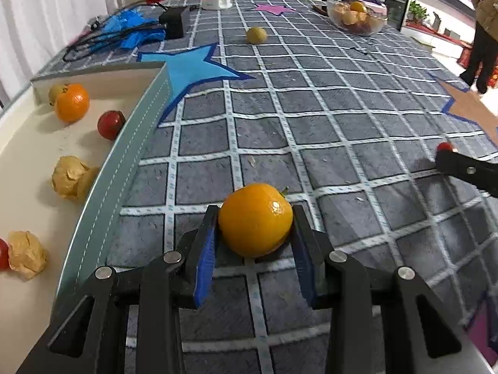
Any checked tabletop in view?
Answer: Yep
Point to the tray.
Answer: (122, 168)
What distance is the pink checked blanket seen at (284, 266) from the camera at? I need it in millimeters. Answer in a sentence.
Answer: I can't see the pink checked blanket here.
Tell me how wide the orange seen at (255, 219) is. I need it in millimeters. Tell me briefly.
Answer: About 34 millimeters, judging by the image.
